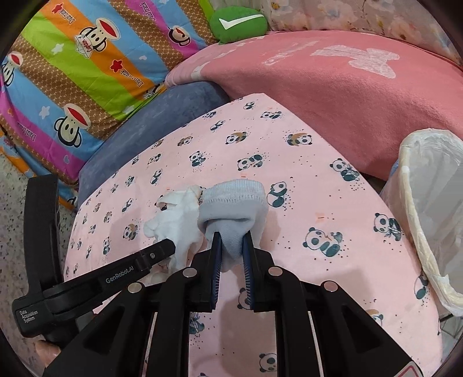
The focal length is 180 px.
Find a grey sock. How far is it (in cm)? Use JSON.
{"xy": [233, 208], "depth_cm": 12.0}
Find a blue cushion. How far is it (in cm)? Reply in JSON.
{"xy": [185, 102], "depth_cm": 57.6}
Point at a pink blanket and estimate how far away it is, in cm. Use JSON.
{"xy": [364, 90], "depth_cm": 21.4}
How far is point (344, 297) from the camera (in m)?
0.056
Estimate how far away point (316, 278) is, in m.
0.127
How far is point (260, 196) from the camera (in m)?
0.125
